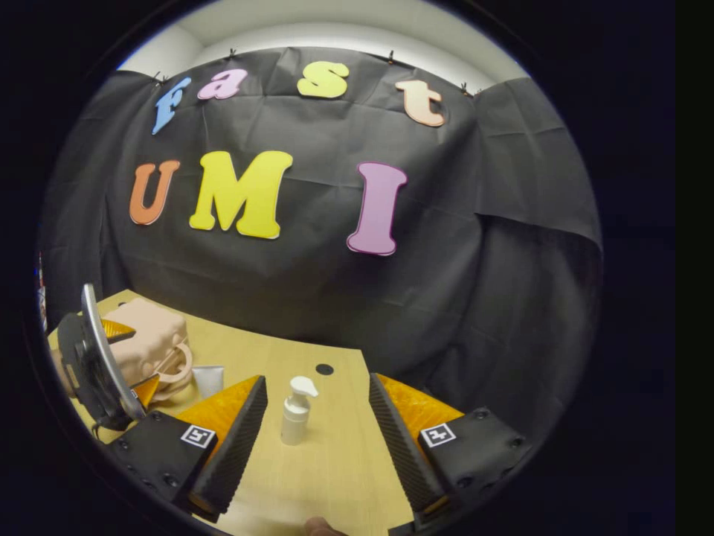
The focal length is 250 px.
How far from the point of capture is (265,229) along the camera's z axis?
0.711 metres

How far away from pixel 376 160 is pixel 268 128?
0.379 m

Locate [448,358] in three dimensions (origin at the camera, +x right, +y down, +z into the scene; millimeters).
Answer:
(383, 394, 875)

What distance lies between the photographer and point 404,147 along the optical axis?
0.728 metres

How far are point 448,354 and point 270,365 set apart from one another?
0.680 metres

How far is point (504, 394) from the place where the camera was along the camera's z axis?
0.573m

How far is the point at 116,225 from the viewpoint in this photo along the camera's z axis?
0.616 meters

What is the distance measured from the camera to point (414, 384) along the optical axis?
89.7cm

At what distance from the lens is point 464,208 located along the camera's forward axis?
0.804m

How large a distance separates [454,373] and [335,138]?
3.413 feet

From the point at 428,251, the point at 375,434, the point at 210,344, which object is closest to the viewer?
the point at 375,434

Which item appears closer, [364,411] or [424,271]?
[364,411]

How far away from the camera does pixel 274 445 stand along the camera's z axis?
1.051ft

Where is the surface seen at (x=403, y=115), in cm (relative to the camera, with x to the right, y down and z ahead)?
(19.7, -62.6, 71.1)

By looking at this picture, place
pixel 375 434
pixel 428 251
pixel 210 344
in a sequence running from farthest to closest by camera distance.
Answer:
pixel 428 251 → pixel 210 344 → pixel 375 434

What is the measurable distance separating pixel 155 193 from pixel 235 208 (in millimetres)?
368

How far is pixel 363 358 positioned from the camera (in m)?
0.772

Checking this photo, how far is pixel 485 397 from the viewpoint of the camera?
64.5 cm

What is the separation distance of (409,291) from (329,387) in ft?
1.433

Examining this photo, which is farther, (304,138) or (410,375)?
(410,375)

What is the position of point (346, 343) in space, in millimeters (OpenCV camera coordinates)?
(-29, 297, 818)

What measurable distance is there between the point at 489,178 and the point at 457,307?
56.5 cm

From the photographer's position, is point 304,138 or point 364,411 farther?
point 304,138
